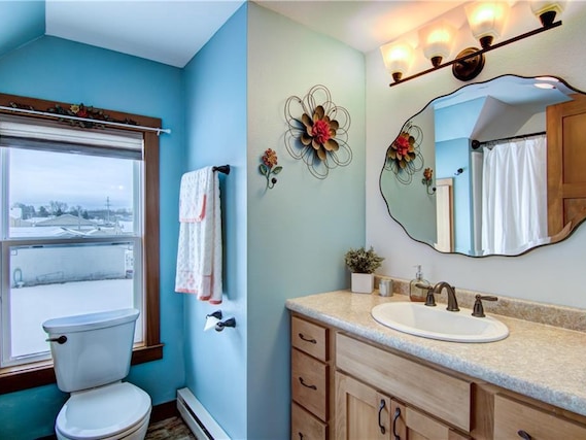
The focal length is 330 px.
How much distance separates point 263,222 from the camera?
1661 mm

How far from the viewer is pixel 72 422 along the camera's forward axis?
160 centimetres

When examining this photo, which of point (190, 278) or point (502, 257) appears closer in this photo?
point (502, 257)

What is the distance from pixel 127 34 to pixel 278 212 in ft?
4.59

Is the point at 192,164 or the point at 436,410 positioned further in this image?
the point at 192,164

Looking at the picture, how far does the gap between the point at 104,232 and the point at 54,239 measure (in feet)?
0.87

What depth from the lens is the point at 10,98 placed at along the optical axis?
1.85 meters

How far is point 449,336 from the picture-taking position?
117 cm

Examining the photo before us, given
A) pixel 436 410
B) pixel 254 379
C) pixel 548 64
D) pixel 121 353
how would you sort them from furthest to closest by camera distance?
pixel 121 353
pixel 254 379
pixel 548 64
pixel 436 410

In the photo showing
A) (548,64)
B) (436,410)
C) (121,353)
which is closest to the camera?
(436,410)

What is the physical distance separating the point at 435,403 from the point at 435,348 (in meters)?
0.18

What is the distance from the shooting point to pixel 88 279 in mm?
2115

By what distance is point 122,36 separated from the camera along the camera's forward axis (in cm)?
197

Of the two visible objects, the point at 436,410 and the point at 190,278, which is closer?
the point at 436,410

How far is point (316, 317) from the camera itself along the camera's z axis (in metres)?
1.56

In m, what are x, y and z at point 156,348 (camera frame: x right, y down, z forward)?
(-0.93, 0.87, 2.25)

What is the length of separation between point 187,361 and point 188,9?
218cm

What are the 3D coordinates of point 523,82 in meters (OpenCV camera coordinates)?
(1.01, -0.60, 1.41)

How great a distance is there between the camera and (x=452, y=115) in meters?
1.68

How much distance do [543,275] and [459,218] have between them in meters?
0.43

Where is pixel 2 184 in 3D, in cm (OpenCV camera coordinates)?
(-162, -20, 187)

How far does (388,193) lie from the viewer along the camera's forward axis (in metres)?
1.97

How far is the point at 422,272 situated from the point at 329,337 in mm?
669
